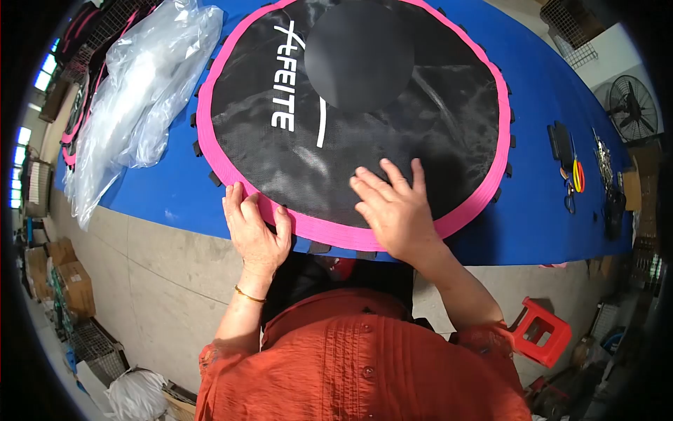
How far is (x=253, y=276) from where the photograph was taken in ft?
1.06

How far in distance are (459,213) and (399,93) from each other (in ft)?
0.86

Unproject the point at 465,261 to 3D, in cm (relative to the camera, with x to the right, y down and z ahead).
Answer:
(25.1, 10.9, 38.9)

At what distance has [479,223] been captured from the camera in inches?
14.66

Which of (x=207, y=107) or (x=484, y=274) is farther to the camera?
(x=484, y=274)

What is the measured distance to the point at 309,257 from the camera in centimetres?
52.5

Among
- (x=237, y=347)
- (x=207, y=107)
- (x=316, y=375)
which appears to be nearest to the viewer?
(x=316, y=375)

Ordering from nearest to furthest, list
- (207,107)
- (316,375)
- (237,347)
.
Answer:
(316,375)
(237,347)
(207,107)

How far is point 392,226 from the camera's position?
0.30 m

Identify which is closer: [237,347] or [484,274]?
[237,347]

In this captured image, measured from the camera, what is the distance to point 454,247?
389 millimetres

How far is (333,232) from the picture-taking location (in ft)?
1.17

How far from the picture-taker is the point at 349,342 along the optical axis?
21.7 cm

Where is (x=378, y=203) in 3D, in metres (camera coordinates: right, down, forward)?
(0.050, -0.007, 0.319)

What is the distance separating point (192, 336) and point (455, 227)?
1743mm

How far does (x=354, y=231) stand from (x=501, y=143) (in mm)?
392

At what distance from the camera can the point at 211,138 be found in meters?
0.35

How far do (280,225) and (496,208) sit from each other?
41.7cm

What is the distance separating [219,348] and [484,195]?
559 mm

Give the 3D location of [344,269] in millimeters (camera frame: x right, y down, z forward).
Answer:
(-1, 174, 609)

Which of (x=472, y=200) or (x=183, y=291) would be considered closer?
(x=472, y=200)

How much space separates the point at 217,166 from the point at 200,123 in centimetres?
11.4

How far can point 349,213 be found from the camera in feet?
1.18
